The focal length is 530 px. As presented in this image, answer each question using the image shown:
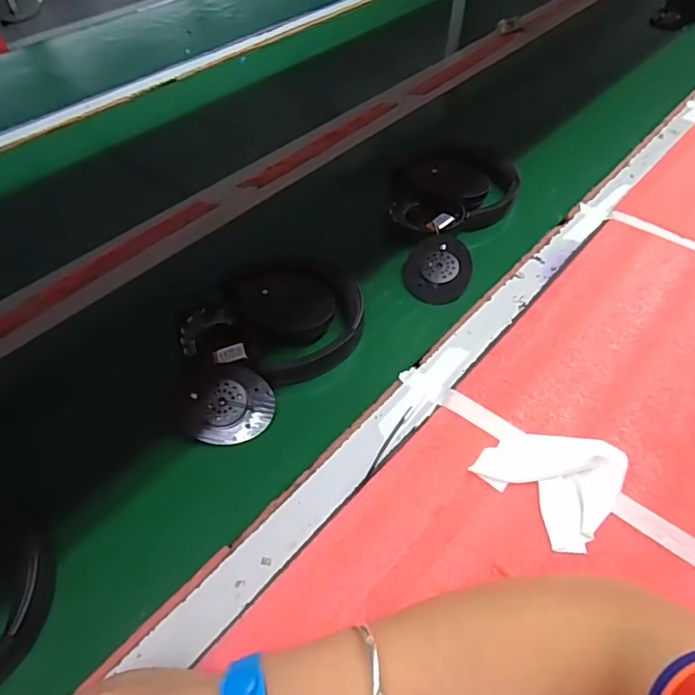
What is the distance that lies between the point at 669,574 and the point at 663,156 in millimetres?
584

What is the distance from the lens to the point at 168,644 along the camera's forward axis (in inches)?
13.79

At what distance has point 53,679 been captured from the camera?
34.9 cm

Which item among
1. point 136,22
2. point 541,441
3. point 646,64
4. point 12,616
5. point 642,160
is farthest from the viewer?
point 136,22

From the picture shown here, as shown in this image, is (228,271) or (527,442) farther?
(228,271)

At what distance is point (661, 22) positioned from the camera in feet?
3.43

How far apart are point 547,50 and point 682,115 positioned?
77.5 centimetres

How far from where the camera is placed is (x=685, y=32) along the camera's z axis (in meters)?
1.01

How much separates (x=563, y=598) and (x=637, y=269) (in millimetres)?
397

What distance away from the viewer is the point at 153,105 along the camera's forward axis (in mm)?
912

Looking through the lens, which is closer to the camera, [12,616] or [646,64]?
[12,616]

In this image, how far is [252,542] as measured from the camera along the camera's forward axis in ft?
1.28

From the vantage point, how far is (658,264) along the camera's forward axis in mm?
564

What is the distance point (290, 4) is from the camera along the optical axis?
124.9 cm

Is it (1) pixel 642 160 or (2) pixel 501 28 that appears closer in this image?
(1) pixel 642 160

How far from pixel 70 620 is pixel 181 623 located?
8.0 cm

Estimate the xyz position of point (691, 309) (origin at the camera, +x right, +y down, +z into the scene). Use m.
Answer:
(0.343, -0.037, 0.524)

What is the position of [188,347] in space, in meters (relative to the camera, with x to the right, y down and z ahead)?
(-0.150, 0.000, 0.496)

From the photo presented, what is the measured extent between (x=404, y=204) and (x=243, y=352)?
0.28 m

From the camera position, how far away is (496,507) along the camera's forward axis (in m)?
0.40

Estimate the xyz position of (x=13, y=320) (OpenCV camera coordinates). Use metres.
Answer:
(-0.339, -0.027, 0.534)

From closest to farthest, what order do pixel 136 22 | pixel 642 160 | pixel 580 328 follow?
pixel 580 328, pixel 642 160, pixel 136 22

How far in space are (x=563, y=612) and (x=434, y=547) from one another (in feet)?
0.35
